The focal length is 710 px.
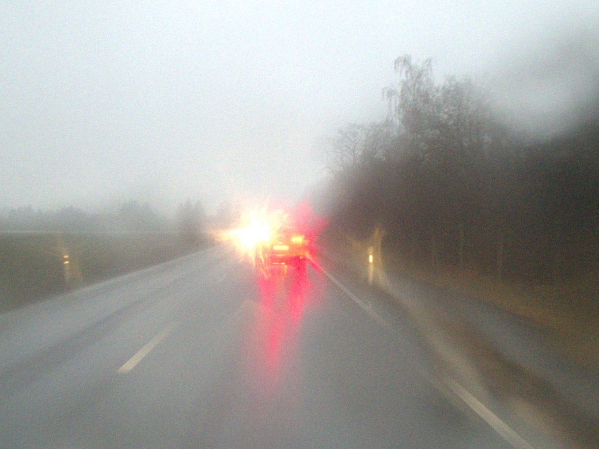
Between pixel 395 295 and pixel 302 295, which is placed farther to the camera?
pixel 302 295

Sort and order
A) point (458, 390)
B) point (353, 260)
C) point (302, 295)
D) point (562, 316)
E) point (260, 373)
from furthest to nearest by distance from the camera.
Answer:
point (302, 295), point (353, 260), point (562, 316), point (260, 373), point (458, 390)

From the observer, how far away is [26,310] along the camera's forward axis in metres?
14.2

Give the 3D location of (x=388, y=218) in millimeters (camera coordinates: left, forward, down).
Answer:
(-6019, 48530, -411)

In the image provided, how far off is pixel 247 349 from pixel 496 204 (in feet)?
60.9

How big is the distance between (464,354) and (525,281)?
15196 mm

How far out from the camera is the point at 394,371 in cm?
792

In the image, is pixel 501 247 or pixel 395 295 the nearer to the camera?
pixel 395 295

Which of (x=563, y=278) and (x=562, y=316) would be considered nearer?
(x=562, y=316)

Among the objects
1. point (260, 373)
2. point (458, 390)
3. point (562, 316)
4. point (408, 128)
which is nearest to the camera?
point (458, 390)

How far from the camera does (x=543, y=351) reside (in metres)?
10.2

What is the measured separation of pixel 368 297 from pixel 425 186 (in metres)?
15.8

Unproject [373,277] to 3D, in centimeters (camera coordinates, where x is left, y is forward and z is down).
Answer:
(-211, 2048, 146)

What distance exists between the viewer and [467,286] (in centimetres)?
2181

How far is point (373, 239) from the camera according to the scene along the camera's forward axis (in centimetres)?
2054

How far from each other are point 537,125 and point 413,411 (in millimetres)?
17133

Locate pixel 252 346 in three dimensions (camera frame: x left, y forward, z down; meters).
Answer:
(0.61, 9.14, 1.49)

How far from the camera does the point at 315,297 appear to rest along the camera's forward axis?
2382cm

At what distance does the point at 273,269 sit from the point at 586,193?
10043mm

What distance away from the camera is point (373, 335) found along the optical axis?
2036 centimetres

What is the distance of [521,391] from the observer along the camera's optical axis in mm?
7382

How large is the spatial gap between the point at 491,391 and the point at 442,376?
1077mm

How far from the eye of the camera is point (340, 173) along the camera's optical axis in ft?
197
